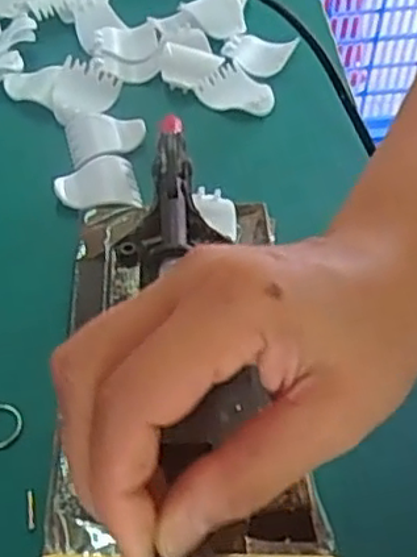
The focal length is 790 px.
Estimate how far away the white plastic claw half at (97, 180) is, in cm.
43.8
